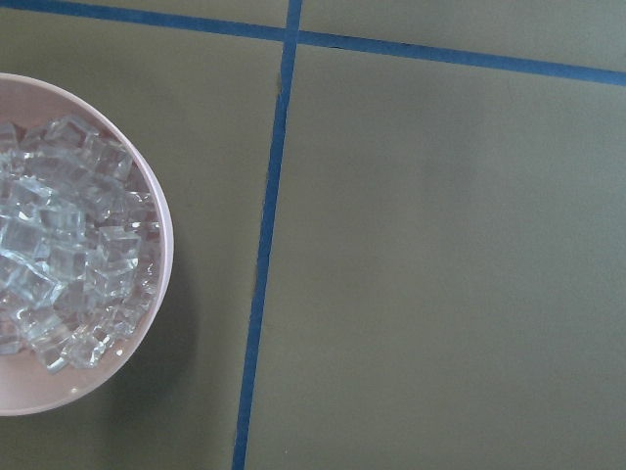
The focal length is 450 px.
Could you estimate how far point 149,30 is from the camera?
1.146ft

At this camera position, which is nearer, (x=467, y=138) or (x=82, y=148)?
(x=82, y=148)

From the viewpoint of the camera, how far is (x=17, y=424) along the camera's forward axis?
0.368 m

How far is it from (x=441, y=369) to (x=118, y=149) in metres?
0.292

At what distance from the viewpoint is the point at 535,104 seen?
13.83 inches

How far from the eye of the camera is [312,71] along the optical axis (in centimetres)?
35.1

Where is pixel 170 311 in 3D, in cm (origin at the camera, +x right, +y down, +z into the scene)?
(-11.5, 6.3, 36.4)

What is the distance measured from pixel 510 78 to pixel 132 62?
293 millimetres

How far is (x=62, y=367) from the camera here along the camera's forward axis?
1.015 feet

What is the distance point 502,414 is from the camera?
36.7 centimetres

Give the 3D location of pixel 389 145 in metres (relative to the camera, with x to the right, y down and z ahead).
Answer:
(0.059, -0.069, 0.354)

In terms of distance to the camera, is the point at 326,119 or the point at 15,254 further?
the point at 326,119

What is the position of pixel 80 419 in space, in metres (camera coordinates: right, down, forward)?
(-0.190, 0.152, 0.368)

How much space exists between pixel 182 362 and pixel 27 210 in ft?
0.526

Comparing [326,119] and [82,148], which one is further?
[326,119]

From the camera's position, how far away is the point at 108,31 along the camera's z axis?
1.146ft

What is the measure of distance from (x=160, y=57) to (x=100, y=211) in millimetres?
133

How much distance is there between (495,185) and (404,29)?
0.140 meters

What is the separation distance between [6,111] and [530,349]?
420 millimetres

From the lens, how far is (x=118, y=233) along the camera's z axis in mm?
303

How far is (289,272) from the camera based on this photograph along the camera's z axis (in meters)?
0.361
